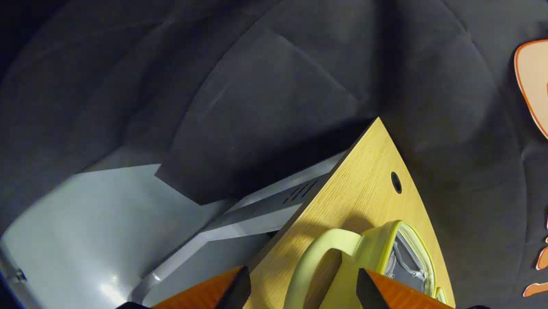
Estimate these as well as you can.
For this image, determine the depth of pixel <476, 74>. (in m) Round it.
0.31
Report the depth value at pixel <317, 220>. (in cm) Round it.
21
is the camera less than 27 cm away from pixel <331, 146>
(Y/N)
N
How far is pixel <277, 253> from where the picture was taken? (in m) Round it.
0.16
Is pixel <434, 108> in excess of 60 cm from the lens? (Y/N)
N
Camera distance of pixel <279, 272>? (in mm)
154
